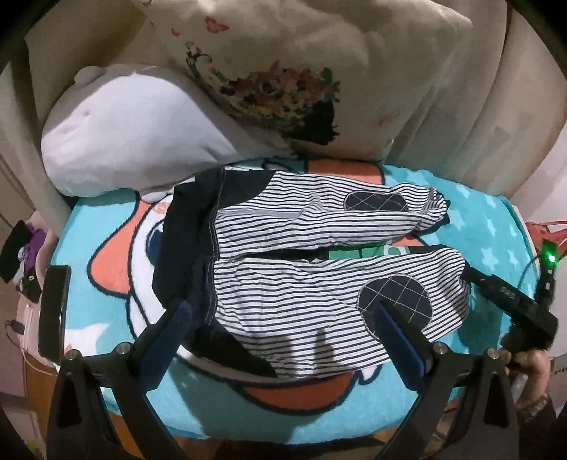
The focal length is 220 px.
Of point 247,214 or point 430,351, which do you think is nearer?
point 430,351

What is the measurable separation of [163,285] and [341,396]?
0.701ft

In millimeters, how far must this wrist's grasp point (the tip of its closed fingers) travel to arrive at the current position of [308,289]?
114

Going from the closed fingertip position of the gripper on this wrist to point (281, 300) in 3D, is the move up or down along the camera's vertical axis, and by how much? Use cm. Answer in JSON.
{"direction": "down", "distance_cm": 3.4}

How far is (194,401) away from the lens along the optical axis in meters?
0.167

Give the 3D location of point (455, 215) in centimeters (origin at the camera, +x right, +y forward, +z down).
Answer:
(33.2, 31.9, -4.1)

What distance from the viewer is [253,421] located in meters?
0.162

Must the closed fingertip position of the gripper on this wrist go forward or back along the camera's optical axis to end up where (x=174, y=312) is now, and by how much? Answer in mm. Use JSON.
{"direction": "back", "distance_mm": 39}

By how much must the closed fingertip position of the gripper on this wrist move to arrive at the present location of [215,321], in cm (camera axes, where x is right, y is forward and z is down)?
(-6.8, 7.4, 5.2)

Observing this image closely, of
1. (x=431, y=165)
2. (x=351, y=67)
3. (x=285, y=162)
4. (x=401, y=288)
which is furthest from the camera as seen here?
(x=431, y=165)

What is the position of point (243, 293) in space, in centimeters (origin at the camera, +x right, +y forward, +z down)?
(-4.1, 22.9, 6.1)

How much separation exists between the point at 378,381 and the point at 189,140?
0.375 m

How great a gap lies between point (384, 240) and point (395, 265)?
37 millimetres

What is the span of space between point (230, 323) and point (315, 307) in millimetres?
92

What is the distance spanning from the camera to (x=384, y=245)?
0.272 m

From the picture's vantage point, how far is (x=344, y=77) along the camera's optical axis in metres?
0.181

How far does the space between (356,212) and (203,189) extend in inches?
7.69

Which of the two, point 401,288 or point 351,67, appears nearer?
point 351,67

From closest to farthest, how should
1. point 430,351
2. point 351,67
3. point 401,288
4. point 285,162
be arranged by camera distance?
point 430,351
point 351,67
point 401,288
point 285,162

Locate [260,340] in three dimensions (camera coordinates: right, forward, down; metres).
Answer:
(-0.022, 0.206, 0.107)

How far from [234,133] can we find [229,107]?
0.041 metres

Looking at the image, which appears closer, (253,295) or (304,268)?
(253,295)

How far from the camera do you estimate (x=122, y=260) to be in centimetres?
24.0

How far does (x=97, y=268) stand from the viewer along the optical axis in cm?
22.9

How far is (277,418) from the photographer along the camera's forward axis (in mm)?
165

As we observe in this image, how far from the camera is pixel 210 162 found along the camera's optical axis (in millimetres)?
298

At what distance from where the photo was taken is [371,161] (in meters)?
0.361
